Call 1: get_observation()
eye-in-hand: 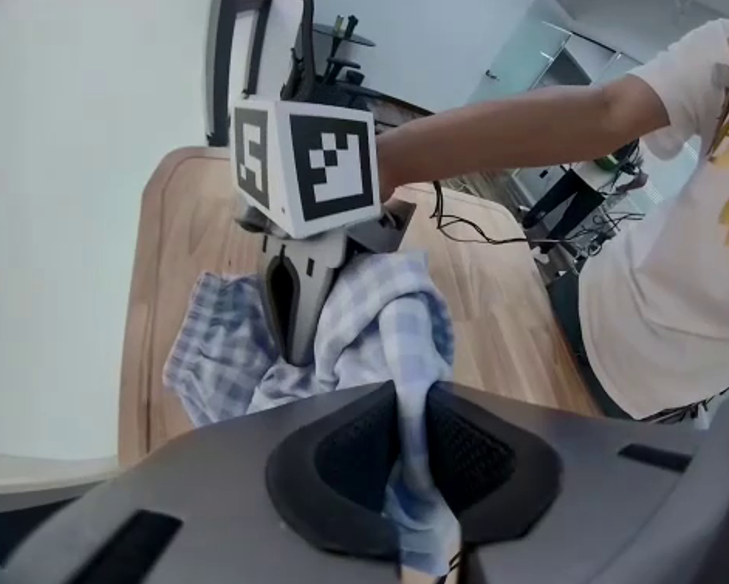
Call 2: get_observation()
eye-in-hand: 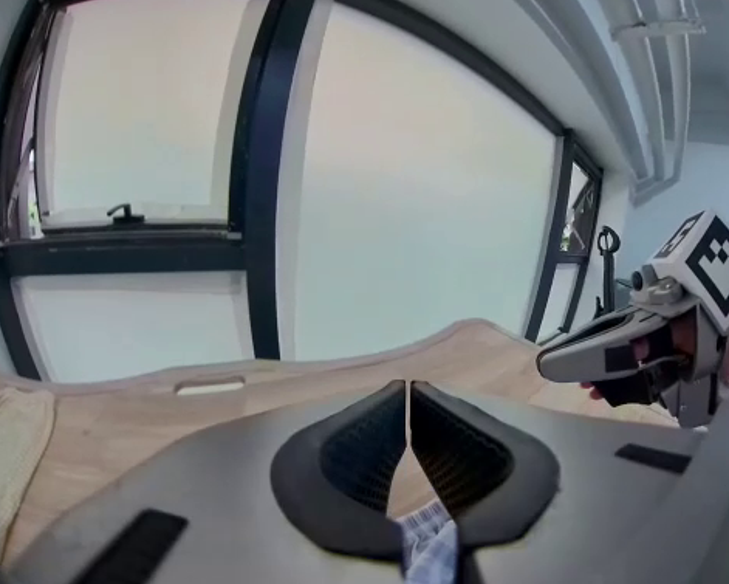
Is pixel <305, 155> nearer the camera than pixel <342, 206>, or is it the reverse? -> pixel <305, 155>
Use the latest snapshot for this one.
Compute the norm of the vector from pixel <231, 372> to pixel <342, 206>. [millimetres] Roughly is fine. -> 566
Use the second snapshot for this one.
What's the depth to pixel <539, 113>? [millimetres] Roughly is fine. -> 873
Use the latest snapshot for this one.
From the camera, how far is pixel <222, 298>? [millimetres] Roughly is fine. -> 654
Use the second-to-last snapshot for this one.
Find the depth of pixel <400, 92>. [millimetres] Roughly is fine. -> 2411
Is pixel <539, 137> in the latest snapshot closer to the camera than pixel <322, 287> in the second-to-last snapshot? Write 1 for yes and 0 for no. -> 0
